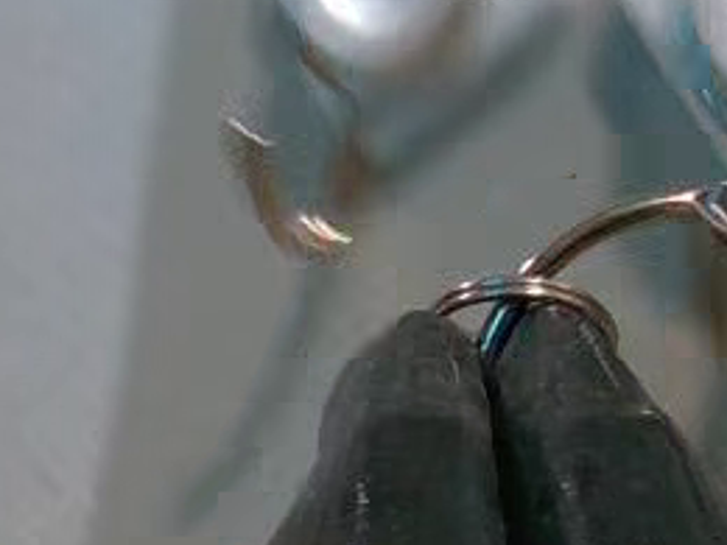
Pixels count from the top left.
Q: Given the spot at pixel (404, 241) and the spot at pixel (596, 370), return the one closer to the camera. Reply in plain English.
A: For the spot at pixel (404, 241) versus the spot at pixel (596, 370), closer to the camera is the spot at pixel (596, 370).
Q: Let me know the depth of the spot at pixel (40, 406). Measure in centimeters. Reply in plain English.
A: The photo places the spot at pixel (40, 406) at a depth of 23.6 cm.
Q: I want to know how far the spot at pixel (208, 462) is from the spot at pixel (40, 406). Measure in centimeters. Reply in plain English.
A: The segment joining the spot at pixel (208, 462) and the spot at pixel (40, 406) has a length of 5.7 cm.
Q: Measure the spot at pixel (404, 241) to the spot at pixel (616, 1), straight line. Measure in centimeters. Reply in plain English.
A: The distance from the spot at pixel (404, 241) to the spot at pixel (616, 1) is 4.6 cm.
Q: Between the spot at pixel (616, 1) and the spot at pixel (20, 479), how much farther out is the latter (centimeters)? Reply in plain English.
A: How much farther the spot at pixel (20, 479) is than the spot at pixel (616, 1) from the camera: 10.0 cm.
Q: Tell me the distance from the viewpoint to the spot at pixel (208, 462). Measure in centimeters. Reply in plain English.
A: Along the camera's viewing axis, the spot at pixel (208, 462) is 19.5 cm out.
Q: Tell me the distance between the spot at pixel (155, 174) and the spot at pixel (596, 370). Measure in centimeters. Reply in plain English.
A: Straight-line distance, the spot at pixel (155, 174) to the spot at pixel (596, 370): 13.9 cm.
